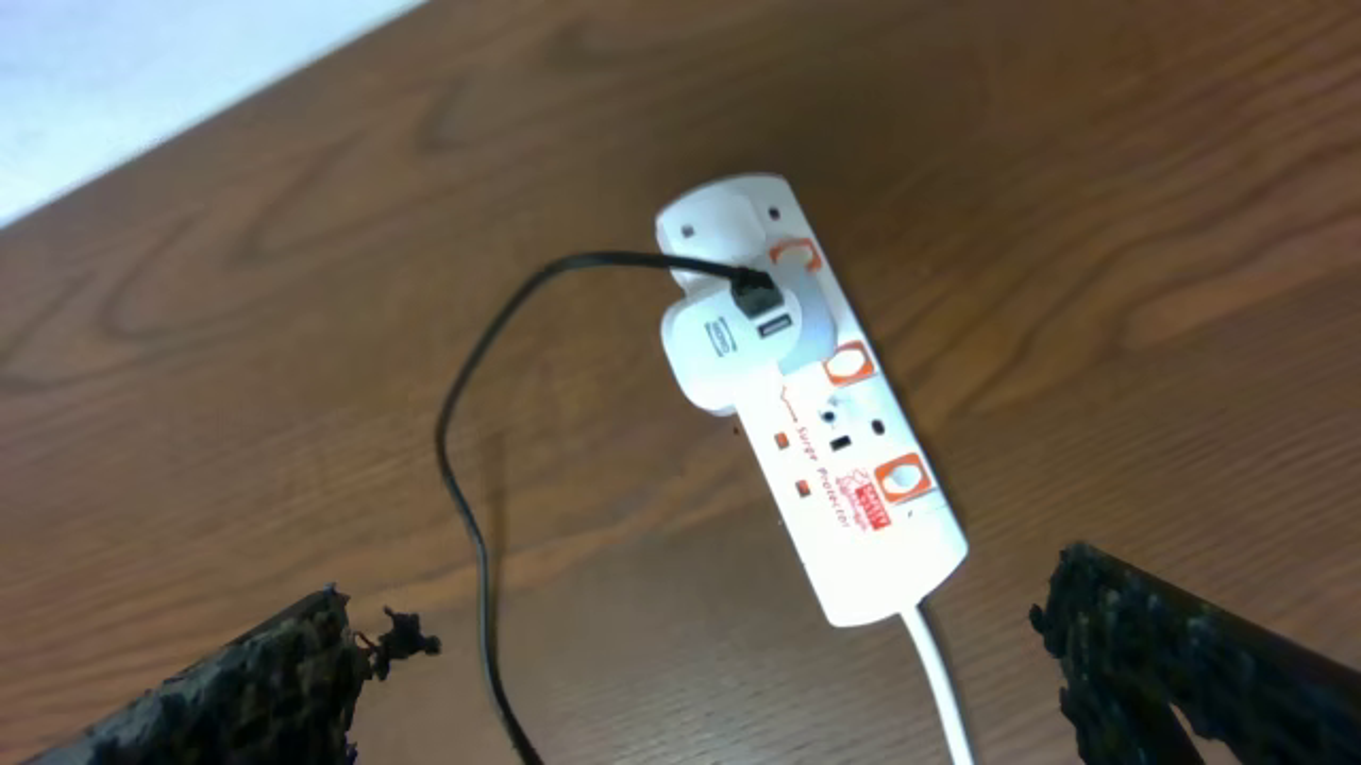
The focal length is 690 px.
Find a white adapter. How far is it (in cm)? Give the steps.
Position in the image: (777, 364)
Edges: (777, 503), (912, 436)
Span in pixels = √((912 - 777)² + (503 - 436)²) = 151 px
True span ≈ 6.5 cm
Distance = focal length × true span / span in pixels = 690 × 6.5 / 151 = 29.7 cm
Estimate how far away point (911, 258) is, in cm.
33.4
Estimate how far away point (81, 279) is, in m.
0.446
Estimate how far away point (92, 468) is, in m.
0.415
